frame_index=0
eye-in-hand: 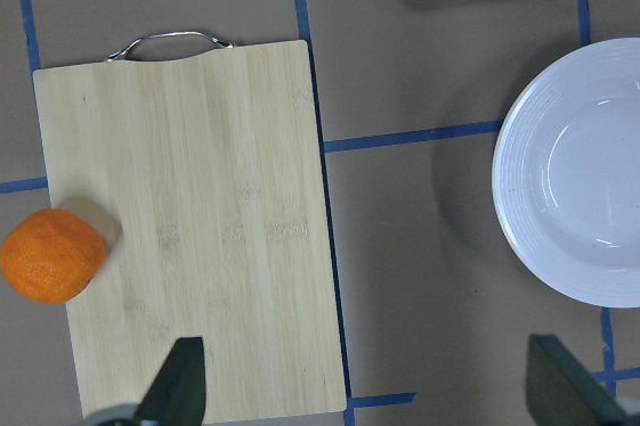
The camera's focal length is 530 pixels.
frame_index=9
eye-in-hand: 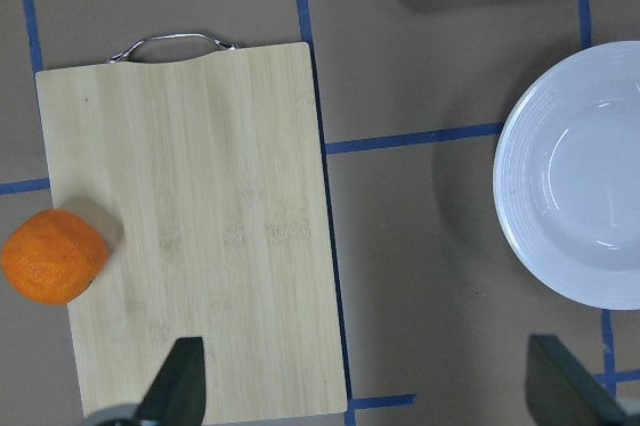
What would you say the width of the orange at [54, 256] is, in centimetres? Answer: 7.1 cm.
